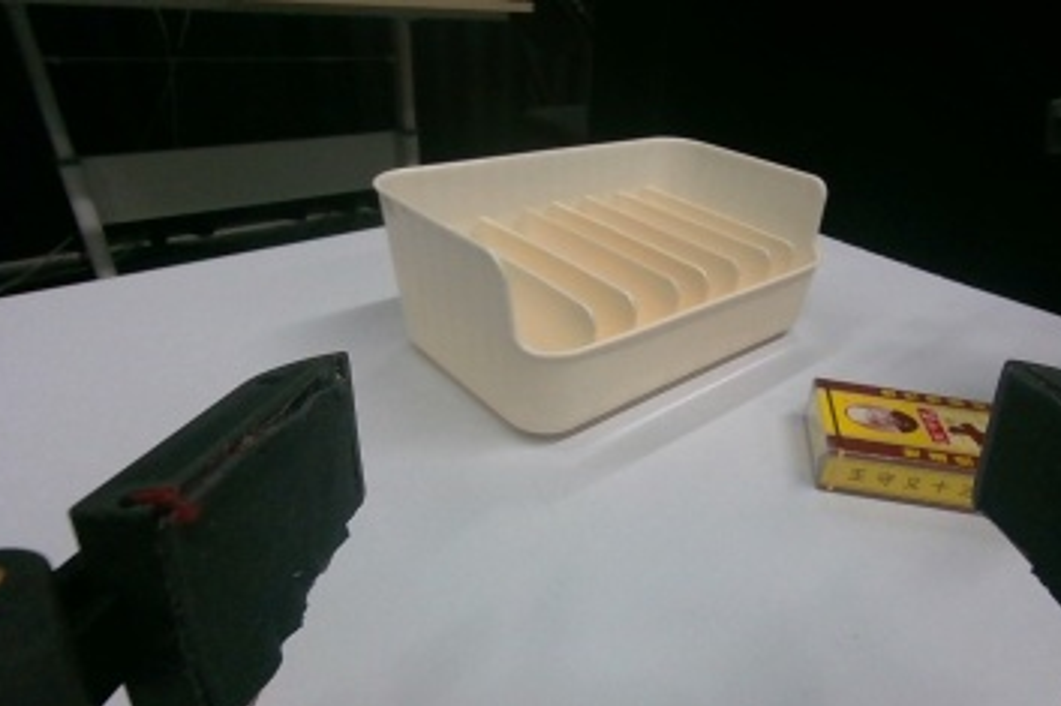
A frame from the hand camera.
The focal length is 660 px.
Between the ribbed cream tray at [605, 262] and the box at [897, 440], the lens is nearest to the box.
The ribbed cream tray at [605, 262] has a width of 0.241 meters.
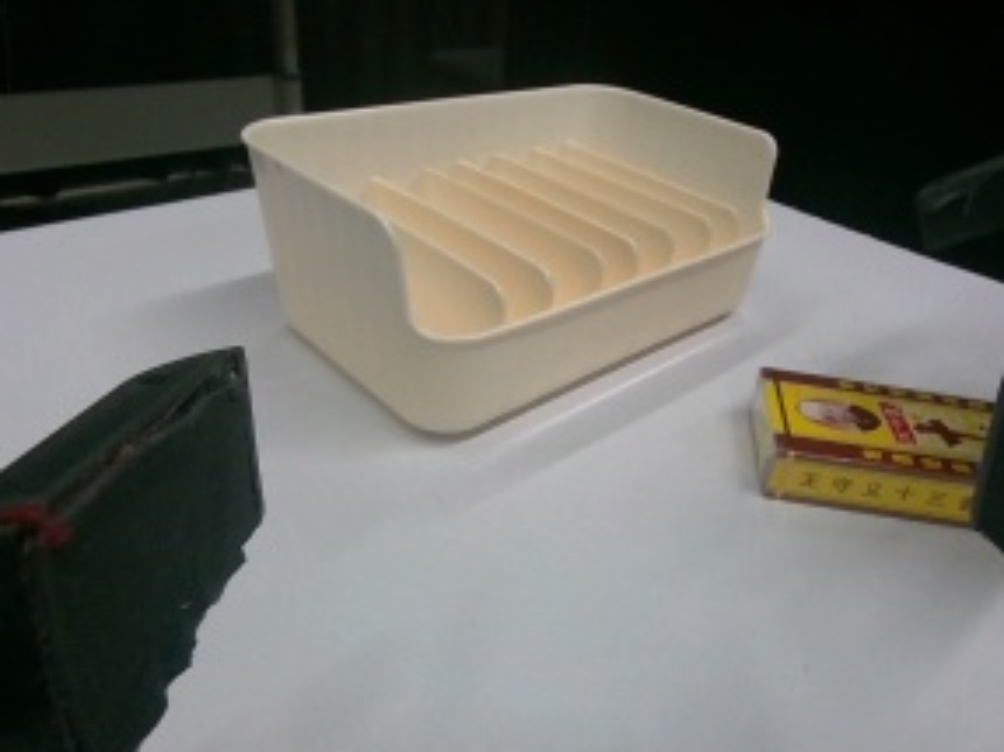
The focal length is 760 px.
Between the box at [869, 445] and the ribbed cream tray at [515, 232], the lens is nearest to the box.
